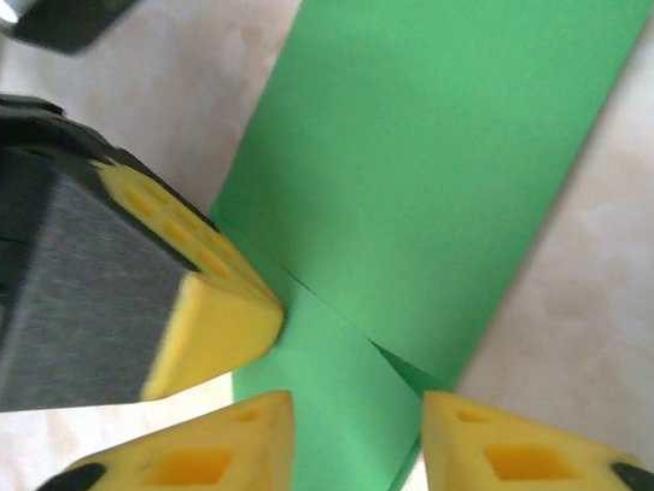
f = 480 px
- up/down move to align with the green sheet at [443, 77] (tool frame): 5.6 cm up
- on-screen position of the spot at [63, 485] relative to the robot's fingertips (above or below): below
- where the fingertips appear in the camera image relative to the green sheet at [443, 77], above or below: below
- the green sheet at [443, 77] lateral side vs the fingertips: right
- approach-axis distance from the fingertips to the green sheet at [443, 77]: 6.3 cm
